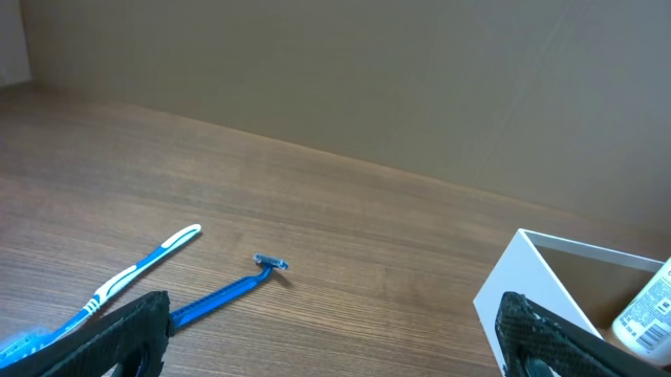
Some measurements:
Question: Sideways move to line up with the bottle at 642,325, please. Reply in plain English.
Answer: Measured sideways from the fingers, the position of the bottle at 642,325 is 29.0 cm to the right.

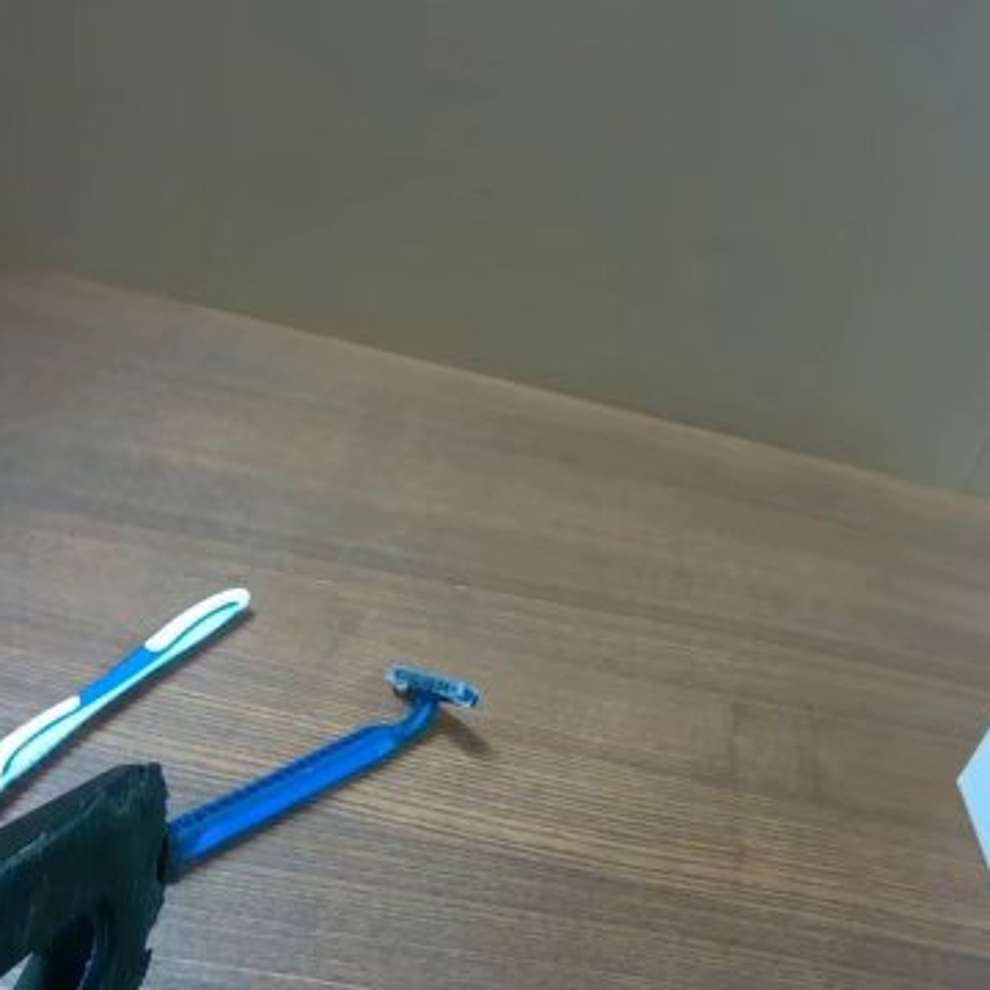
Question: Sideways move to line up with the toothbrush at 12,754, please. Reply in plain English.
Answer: Measured sideways from the fingers, the position of the toothbrush at 12,754 is 18.0 cm to the left.

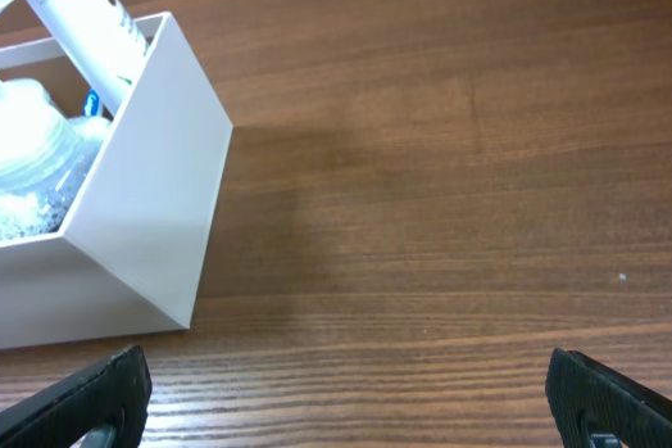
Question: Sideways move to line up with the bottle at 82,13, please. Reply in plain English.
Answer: Measured sideways from the fingers, the position of the bottle at 82,13 is 14.8 cm to the left.

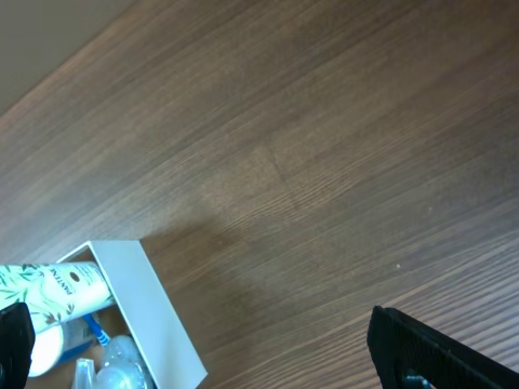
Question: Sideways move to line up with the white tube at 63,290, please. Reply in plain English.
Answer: Measured sideways from the fingers, the position of the white tube at 63,290 is 13.1 cm to the left.

